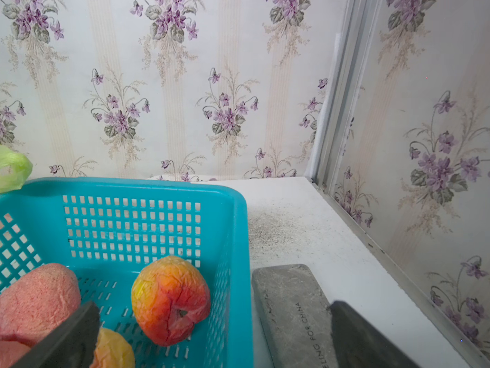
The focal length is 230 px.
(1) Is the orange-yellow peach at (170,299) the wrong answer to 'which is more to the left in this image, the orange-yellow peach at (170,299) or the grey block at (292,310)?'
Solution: no
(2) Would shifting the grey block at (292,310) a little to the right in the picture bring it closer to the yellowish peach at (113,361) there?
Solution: no
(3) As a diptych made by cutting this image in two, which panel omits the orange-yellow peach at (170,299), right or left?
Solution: right
